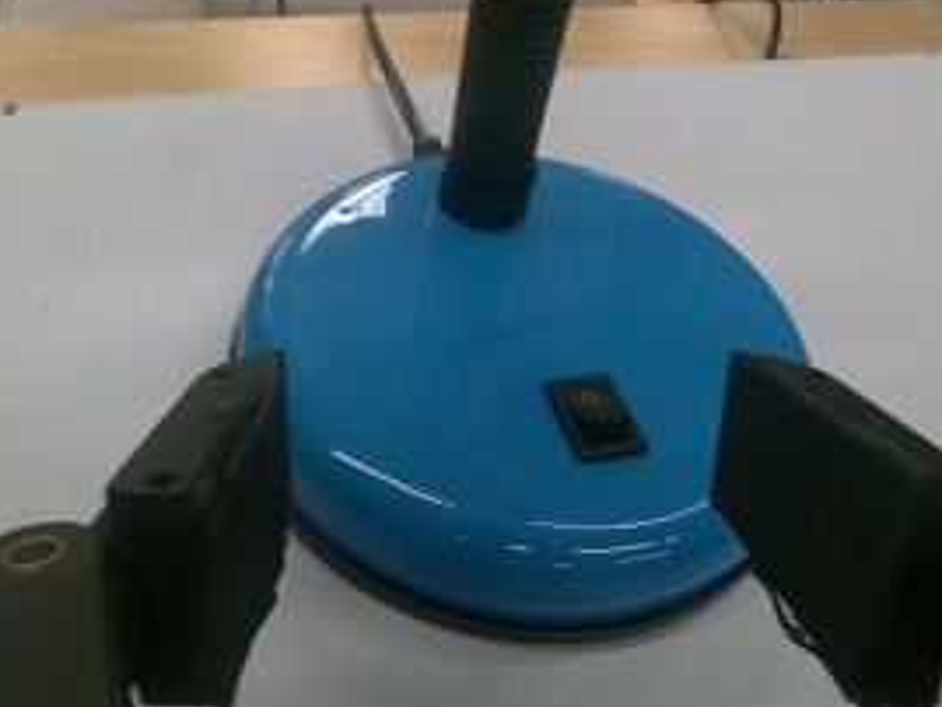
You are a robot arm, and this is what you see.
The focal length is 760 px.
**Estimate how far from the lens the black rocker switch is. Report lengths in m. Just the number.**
0.15

